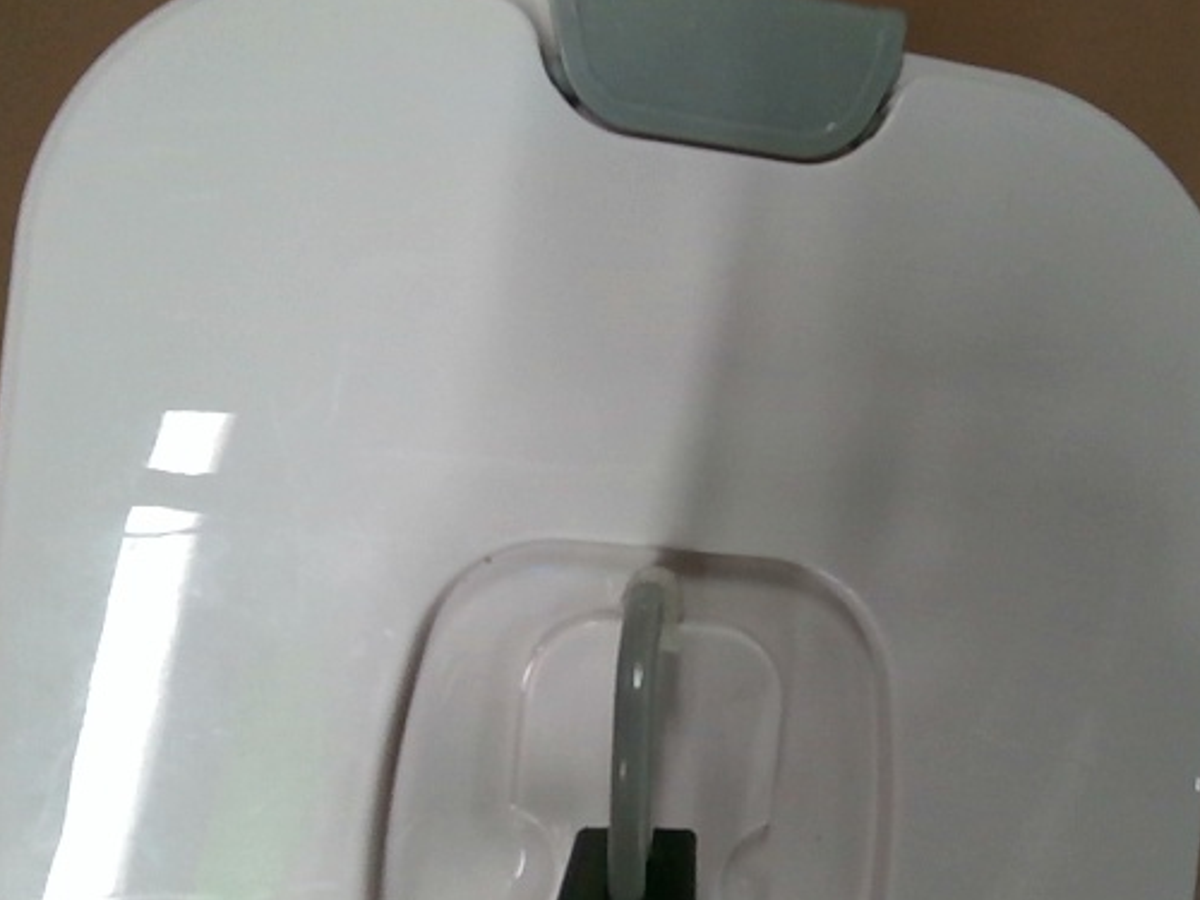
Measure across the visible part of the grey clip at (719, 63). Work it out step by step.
Physical size ~ 6.8 cm
Endpoints: (554, 32), (887, 95)
Size in pixels = sqrt((887 - 554)**2 + (95 - 32)**2) = 339 px
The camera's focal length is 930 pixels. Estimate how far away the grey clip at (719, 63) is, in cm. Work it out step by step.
Depth = focal length * physical size / size in pixels = 930 * 6.8 / 339 = 18.7 cm
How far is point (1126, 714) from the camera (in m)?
0.206
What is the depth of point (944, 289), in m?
0.196
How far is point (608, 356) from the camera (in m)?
0.188
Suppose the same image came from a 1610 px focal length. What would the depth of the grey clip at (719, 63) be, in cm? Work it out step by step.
Depth = focal length * physical size / size in pixels = 1610 * 6.8 / 339 = 32.3 cm
